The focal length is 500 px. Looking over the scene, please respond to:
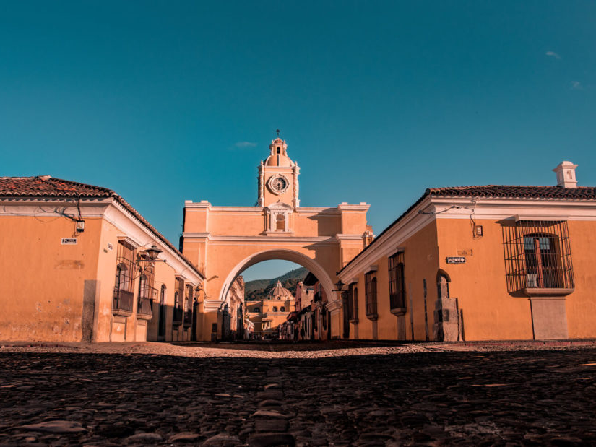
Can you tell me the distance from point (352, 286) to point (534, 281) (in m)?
12.9

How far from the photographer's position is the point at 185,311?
22.9 m

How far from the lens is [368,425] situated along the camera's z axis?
2.33 metres

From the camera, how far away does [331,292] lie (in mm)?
29585

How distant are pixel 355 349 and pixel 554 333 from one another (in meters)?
5.46

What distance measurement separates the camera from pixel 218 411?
2.70m

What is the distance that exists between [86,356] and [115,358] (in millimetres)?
682

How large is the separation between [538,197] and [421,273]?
355 cm

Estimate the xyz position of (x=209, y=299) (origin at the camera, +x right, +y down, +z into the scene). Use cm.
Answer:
(-514, 438, 2847)

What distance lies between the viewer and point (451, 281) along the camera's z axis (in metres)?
12.2

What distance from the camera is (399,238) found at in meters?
16.1

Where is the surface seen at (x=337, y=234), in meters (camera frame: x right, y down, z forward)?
(2.31, 0.64, 29.45)

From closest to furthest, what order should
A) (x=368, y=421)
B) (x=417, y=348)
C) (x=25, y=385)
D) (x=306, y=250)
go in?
1. (x=368, y=421)
2. (x=25, y=385)
3. (x=417, y=348)
4. (x=306, y=250)

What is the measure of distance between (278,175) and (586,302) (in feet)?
67.4

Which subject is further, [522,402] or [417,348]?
[417,348]

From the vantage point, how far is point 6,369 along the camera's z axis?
5.03 m

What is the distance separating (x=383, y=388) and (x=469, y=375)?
117 centimetres

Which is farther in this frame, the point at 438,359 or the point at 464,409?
the point at 438,359

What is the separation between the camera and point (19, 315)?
11173 millimetres

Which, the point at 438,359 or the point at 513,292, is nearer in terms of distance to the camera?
the point at 438,359

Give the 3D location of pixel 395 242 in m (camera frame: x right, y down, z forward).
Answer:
(3.26, 0.63, 16.68)

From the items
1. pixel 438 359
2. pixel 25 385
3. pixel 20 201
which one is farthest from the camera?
pixel 20 201

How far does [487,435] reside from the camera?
2.11 metres
